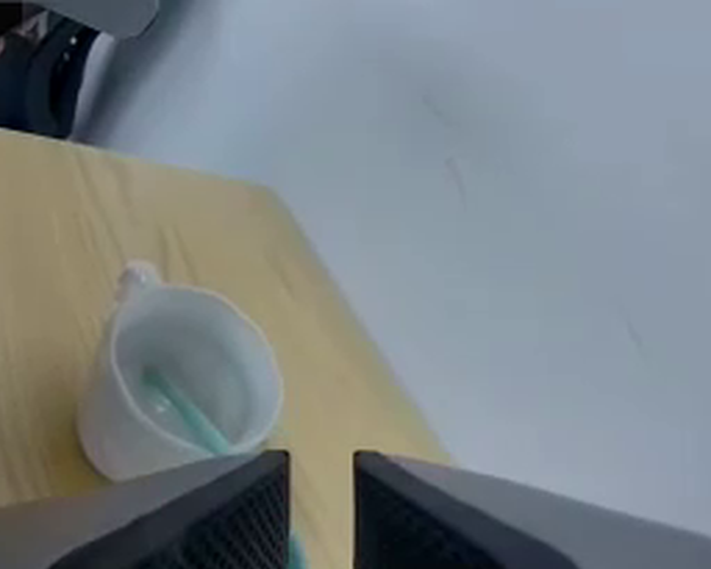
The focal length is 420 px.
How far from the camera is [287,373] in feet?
1.276

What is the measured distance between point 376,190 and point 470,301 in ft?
0.575

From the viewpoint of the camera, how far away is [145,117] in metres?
0.839

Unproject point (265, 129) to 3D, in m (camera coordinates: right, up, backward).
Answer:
(-0.139, 0.242, -0.615)

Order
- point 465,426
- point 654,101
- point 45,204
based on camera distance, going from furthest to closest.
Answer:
point 465,426 → point 654,101 → point 45,204

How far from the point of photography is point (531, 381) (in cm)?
40.7

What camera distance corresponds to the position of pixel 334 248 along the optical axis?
1.773 feet

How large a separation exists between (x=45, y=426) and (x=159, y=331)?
4.00 inches

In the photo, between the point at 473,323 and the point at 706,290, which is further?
the point at 473,323

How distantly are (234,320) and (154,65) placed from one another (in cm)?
88.1

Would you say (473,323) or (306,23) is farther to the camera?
(306,23)

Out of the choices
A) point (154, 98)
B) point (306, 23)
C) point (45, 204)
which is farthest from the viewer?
point (154, 98)

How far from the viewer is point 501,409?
42.4cm

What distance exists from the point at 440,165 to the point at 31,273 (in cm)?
40.9

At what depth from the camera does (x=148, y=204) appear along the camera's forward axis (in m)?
0.390

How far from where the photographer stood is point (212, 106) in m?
0.692

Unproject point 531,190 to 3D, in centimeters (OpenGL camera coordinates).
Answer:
(17.8, 9.2, -40.0)

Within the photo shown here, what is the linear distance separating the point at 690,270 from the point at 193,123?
788mm

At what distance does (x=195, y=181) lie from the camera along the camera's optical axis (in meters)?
0.469

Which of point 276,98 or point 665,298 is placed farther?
point 276,98

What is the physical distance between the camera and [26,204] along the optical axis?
286 mm

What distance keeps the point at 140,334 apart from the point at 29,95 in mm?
787

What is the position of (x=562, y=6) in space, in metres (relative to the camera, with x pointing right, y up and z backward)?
(0.224, 0.287, -0.367)
